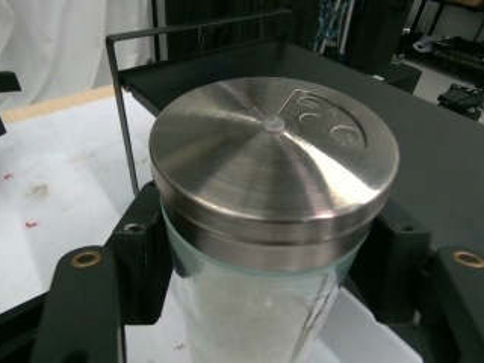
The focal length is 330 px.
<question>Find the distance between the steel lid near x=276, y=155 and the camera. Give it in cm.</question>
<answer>6.7 centimetres</answer>
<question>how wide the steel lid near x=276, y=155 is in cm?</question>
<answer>4.6 centimetres</answer>
